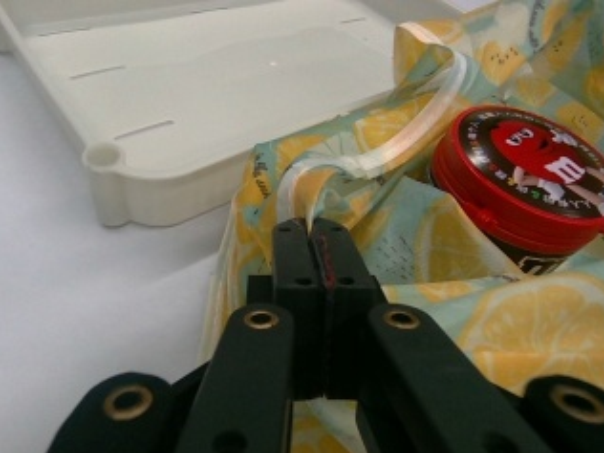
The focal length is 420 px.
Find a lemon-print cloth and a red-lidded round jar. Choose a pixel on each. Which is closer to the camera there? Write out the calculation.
Lemon-print cloth: pixel (499, 316), depth ≈ 10.3 cm
Red-lidded round jar: pixel (538, 188), depth ≈ 13.9 cm
Compare the depths: 10.3 < 13.9
Answer: lemon-print cloth
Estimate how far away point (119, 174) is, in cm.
16.4
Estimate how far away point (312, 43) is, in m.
0.33
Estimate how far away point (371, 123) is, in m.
0.17
